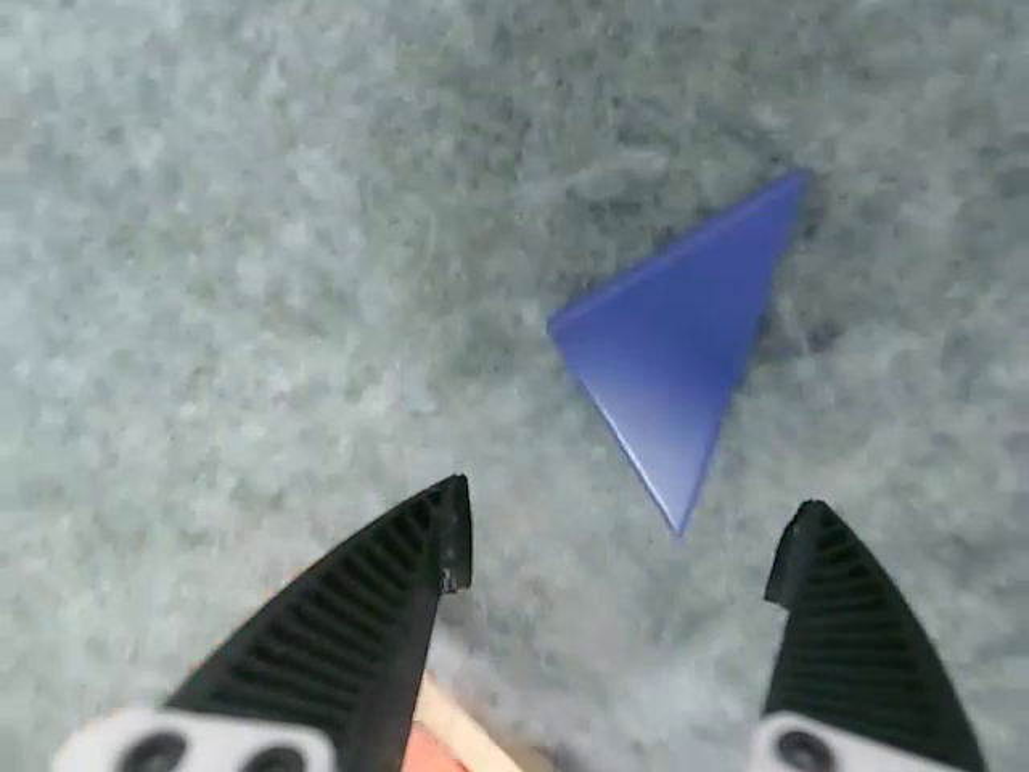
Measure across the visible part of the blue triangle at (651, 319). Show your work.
Physical size ≈ 3.0 cm
Edges: (589, 296), (747, 355)
Size in pixels = √((747 - 589)² + (355 - 296)²) = 169 px
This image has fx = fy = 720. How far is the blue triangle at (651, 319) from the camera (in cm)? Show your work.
Depth = focal length · physical size / size in pixels = 720 · 3.0 / 169 = 12.8 cm
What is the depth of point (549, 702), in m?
0.163
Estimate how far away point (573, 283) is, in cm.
13.8
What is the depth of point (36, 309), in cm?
16.5
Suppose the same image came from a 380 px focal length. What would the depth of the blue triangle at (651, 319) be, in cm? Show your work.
Depth = focal length · physical size / size in pixels = 380 · 3.0 / 169 = 6.7 cm
